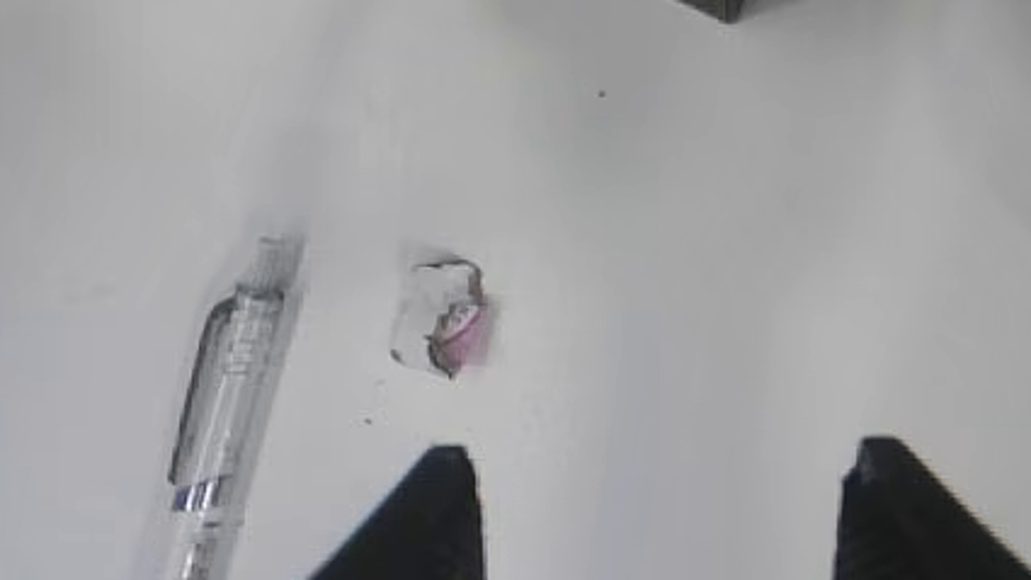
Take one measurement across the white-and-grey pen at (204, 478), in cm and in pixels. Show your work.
Physical span ≈ 1.8 cm
Endpoints: (167, 470), (247, 489)
Span in the image = √((247 − 167)² + (489 − 470)²) = 82 px
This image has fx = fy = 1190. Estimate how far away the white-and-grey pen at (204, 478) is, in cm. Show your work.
Distance = focal length × physical span ÷ span in the image = 1190 × 1.8 ÷ 82 = 26.1 cm
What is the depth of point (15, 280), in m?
0.278
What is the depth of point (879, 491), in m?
0.104
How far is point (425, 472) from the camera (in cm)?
11.2
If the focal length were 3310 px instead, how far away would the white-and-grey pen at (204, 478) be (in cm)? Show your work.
Distance = focal length × physical span ÷ span in the image = 3310 × 1.8 ÷ 82 = 72.7 cm
